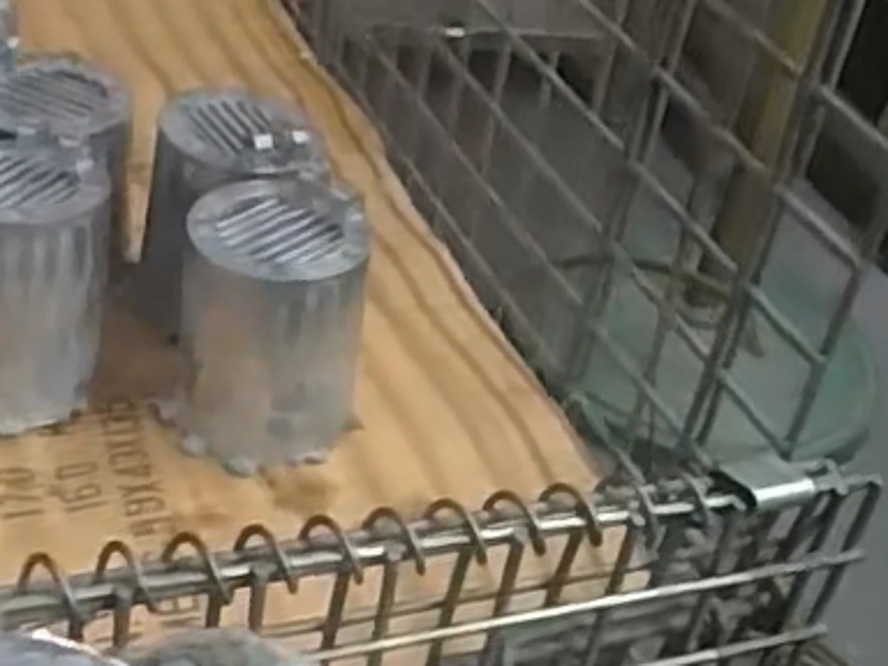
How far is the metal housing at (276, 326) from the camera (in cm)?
64.7
